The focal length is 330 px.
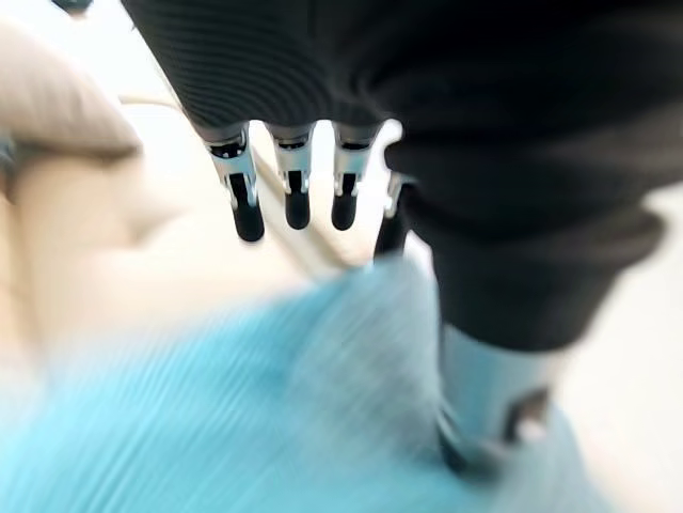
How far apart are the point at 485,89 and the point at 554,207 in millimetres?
28

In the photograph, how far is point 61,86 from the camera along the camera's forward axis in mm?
575

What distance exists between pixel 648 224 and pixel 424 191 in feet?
0.17

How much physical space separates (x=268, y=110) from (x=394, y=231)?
17.7 cm

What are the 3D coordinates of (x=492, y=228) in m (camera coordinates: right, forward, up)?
(0.029, 0.067, 0.010)

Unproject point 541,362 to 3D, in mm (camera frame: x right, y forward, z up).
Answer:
(55, 96, -25)

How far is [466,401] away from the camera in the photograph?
4.91 inches

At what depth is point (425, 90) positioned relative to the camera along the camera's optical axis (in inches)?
2.07

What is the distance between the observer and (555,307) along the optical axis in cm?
8.2

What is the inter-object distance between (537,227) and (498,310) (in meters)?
0.03

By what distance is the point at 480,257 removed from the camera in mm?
73

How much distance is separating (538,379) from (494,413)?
0.02 m

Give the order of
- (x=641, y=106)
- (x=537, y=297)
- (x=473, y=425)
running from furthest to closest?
(x=473, y=425) → (x=537, y=297) → (x=641, y=106)

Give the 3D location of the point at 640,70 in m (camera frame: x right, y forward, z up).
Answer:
(0.042, 0.048, 0.030)

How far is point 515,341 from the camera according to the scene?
0.09m

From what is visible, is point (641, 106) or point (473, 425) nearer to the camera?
point (641, 106)

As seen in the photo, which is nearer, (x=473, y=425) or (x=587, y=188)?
(x=587, y=188)

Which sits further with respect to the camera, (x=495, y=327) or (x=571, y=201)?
(x=495, y=327)

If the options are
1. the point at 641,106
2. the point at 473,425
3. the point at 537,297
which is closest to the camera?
the point at 641,106

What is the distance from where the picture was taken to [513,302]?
8.2 cm

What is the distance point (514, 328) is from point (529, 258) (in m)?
0.03

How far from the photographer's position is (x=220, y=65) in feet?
0.19

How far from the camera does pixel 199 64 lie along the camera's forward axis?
58 millimetres
